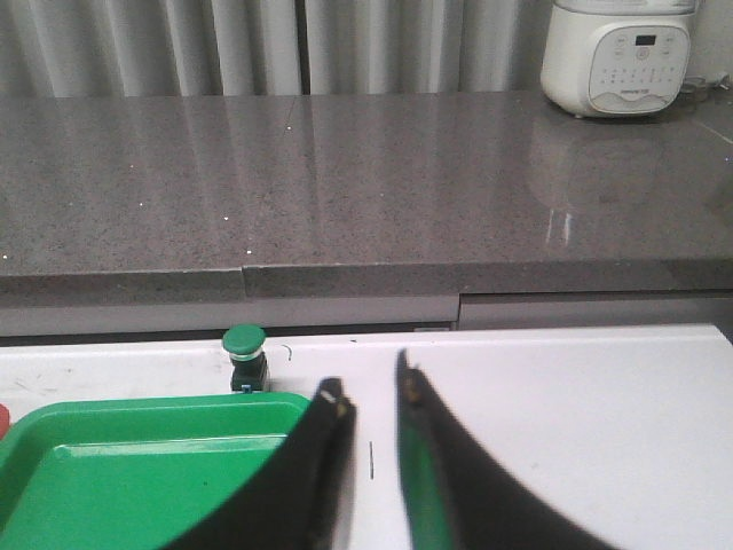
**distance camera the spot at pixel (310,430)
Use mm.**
89mm

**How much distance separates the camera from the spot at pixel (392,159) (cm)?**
81.1cm

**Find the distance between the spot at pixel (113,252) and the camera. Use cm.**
59.7cm

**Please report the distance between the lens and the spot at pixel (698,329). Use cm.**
62.2cm

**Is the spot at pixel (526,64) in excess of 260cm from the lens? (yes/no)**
no

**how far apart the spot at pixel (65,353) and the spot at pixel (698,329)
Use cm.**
68.4cm

